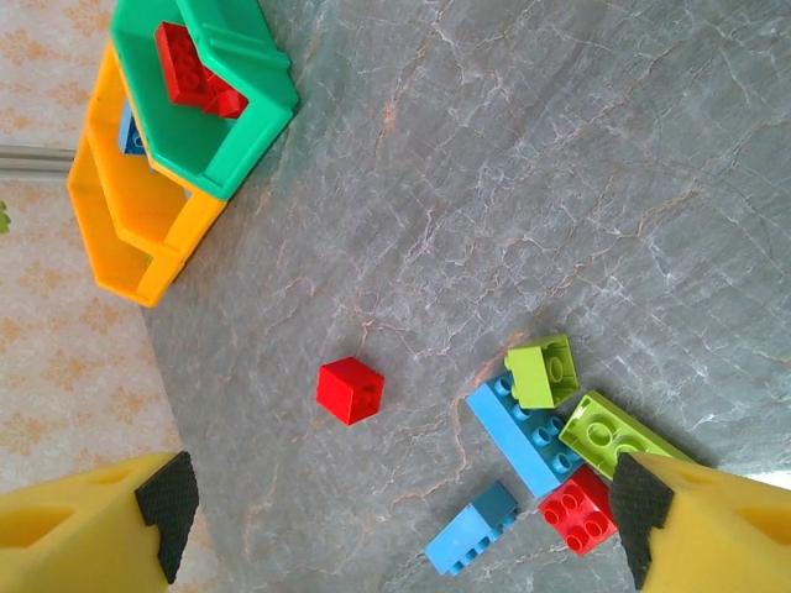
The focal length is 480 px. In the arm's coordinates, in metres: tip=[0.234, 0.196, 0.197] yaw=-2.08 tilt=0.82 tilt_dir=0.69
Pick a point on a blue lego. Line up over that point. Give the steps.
Blue lego: pixel (523, 433)
Where the gripper would land: (682, 315)
Offset right in the picture ≈ -0.060 m
Offset up in the picture ≈ -0.068 m
Picture right, in the arm's axes = (cos(yaw), sin(yaw)) = (cos(-2.08), sin(-2.08)) = (-0.487, -0.873)
Picture up, in the arm's axes = (-sin(yaw), cos(yaw)) = (0.873, -0.487)
Move = offset right × picture right + offset up × picture up = -0.060 × (-0.487, -0.873) + (-0.068) × (0.873, -0.487) = (-0.030, 0.085) m
Goal = tip + move = (0.234, 0.196) + (-0.030, 0.085) = (0.204, 0.281) m
Distance to move = √((-0.030)² + 0.085²) = 0.090 m
Lined up before the move (within 0.02 m)? 0.090 ≥ 0.02, so no
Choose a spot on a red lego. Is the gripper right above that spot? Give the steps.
Red lego: pixel (575, 509)
Where the gripper would land: (682, 315)
Offset right in the picture ≈ -0.035 m
Offset up in the picture ≈ -0.106 m
Picture right, in the arm's axes = (cos(yaw), sin(yaw)) = (cos(-2.08), sin(-2.08)) = (-0.487, -0.873)
Picture up, in the arm's axes = (-sin(yaw), cos(yaw)) = (0.873, -0.487)
Move = offset right × picture right + offset up × picture up = -0.035 × (-0.487, -0.873) + (-0.106) × (0.873, -0.487) = (-0.075, 0.082) m
Goal = tip + move = (0.234, 0.196) + (-0.075, 0.082) = (0.159, 0.278) m
Distance to move = √((-0.075)² + 0.082²) = 0.111 m
Lined up (within 0.02 m)? 0.111 ≥ 0.02, so no
